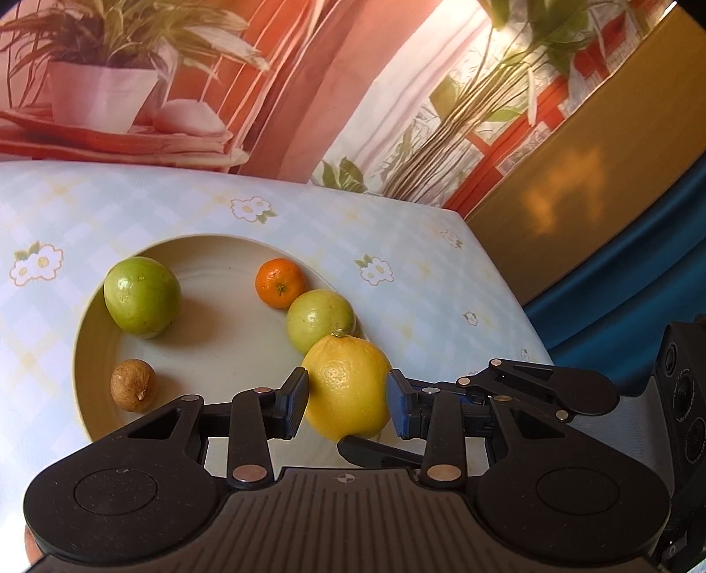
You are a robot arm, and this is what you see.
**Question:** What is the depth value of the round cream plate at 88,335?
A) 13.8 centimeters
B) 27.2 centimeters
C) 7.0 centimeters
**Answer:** A

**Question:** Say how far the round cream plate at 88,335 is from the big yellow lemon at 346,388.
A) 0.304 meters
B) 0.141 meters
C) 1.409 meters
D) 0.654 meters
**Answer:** B

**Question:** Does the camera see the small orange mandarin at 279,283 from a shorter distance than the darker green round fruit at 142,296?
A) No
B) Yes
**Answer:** A

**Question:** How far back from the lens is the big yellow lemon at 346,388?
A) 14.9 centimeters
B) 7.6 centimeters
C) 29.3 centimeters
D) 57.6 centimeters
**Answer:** A

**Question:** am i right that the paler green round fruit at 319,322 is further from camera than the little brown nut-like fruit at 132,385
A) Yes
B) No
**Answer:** A

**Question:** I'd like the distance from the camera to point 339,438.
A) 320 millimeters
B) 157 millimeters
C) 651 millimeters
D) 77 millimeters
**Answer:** B

